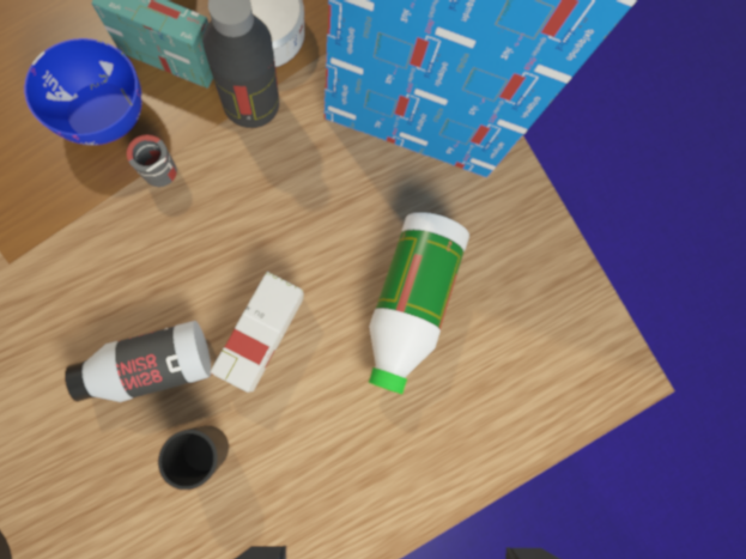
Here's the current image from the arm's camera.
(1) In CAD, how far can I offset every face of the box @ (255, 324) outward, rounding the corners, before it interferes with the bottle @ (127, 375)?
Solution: 0.4 cm.
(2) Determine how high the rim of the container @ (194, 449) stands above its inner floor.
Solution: 5.7 cm.
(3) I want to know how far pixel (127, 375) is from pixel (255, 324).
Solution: 10.1 cm.
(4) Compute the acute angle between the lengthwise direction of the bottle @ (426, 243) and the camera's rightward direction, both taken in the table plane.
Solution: 71 deg.
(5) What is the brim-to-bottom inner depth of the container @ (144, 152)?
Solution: 3.0 cm.
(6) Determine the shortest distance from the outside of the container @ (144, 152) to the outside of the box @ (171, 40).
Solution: 7.6 cm.
